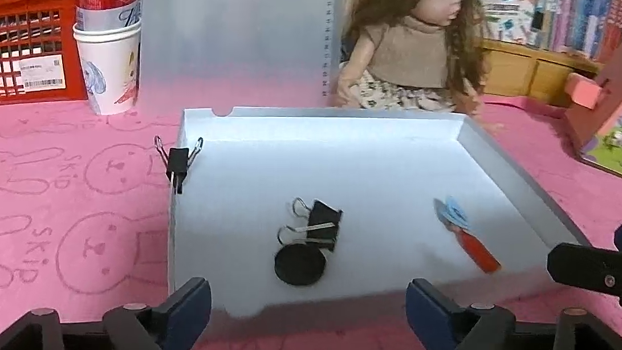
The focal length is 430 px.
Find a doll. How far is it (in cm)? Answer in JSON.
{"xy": [416, 17], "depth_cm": 43.6}
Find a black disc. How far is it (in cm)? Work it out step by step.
Position in the image: (299, 261)
Edges: (274, 264), (325, 264)
Size in pixels = 325 - 274 = 51 px
Physical size ≈ 3.3 cm
Distance from the camera = focal length × physical size / size in pixels = 430 × 3.3 / 51 = 27.8 cm
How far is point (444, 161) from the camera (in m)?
0.41
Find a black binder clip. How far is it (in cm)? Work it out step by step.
Position in the image: (178, 159)
Edges: (177, 193), (178, 147)
Size in pixels = √((178 - 177)² + (193 - 147)²) = 46 px
Physical size ≈ 3.4 cm
Distance from the camera = focal length × physical size / size in pixels = 430 × 3.4 / 46 = 31.8 cm
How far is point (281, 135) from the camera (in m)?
0.40
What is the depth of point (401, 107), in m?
0.50
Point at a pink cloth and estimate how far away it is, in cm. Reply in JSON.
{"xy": [11, 210], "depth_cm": 27.4}
